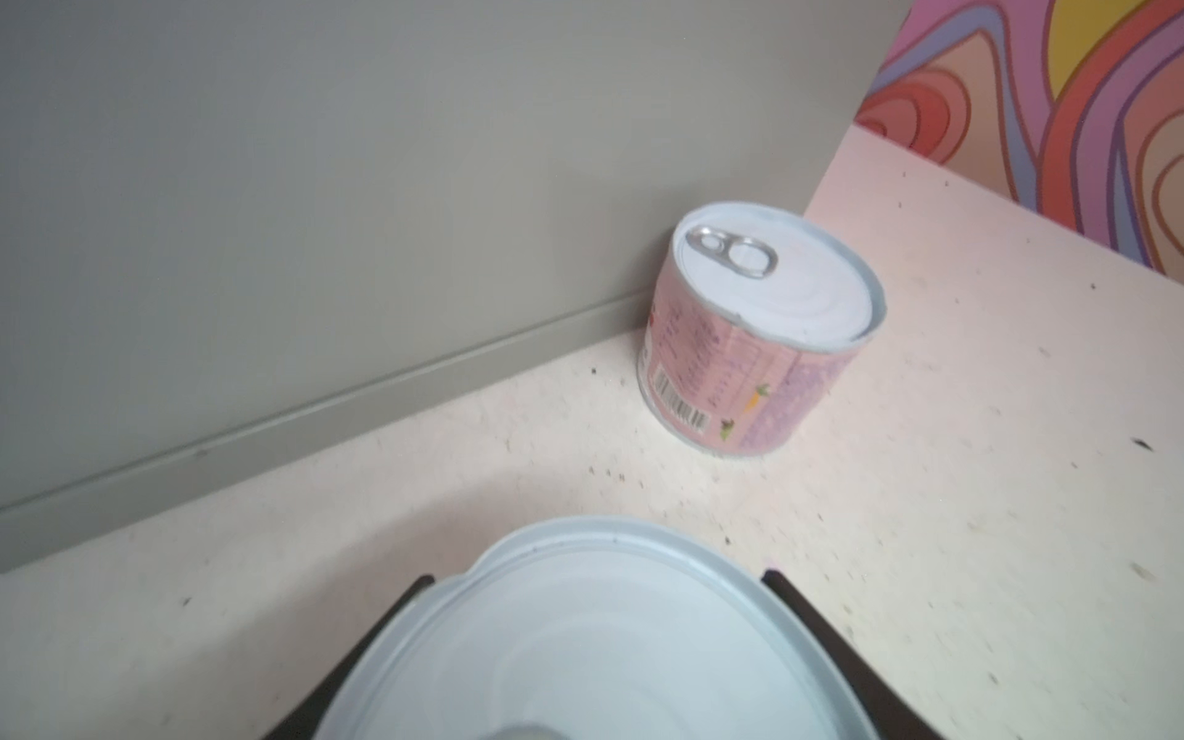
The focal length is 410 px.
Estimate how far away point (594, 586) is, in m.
0.072
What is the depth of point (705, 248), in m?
0.146
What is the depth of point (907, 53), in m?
0.454
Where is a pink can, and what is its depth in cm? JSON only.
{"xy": [766, 312], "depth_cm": 13.1}
